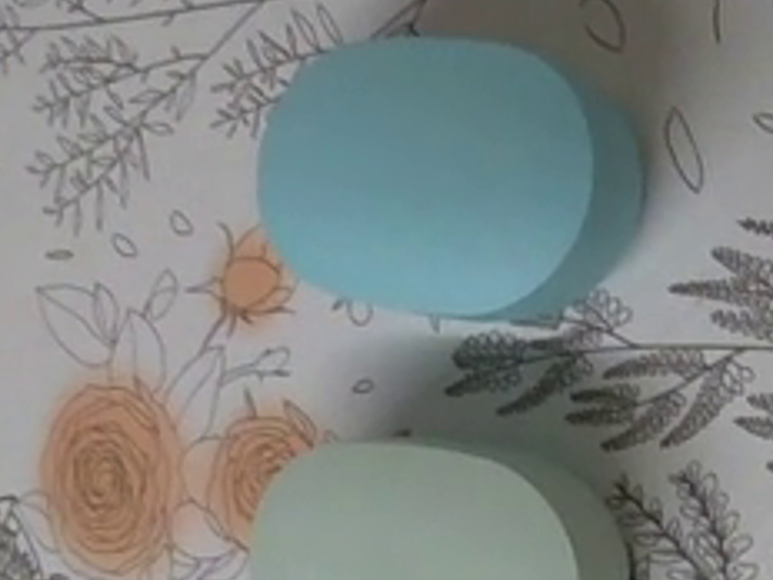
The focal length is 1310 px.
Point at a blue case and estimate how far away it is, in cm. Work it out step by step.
Position in the image: (448, 175)
Edges: (258, 180), (644, 180)
Apparent size = 644 − 258 = 386 px
Real size ≈ 6.0 cm
Distance = focal length × real size / apparent size = 1310 × 6.0 / 386 = 20.4 cm
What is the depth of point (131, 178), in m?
0.262
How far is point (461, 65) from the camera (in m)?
0.188
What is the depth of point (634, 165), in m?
0.191
